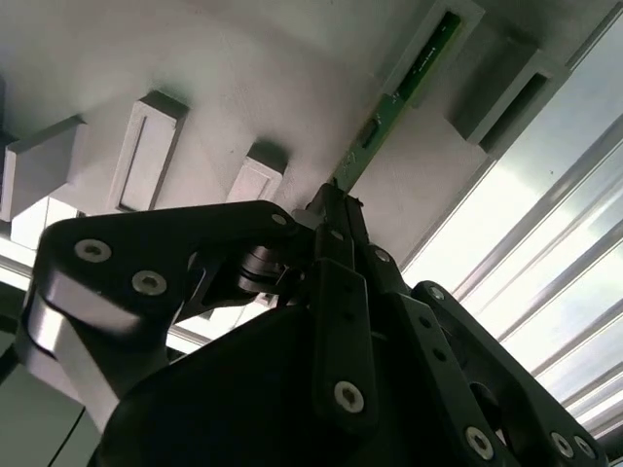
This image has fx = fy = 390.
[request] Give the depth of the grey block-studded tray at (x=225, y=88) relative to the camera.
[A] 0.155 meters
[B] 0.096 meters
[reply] A
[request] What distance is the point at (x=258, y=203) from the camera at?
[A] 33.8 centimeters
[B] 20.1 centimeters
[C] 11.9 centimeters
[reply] C
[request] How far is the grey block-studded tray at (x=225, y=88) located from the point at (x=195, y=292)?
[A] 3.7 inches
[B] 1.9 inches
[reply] A
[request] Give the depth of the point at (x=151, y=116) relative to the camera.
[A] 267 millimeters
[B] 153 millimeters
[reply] B
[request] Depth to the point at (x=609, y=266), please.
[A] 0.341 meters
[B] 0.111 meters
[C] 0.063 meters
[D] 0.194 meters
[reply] D
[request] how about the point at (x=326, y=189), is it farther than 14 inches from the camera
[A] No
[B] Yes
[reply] A
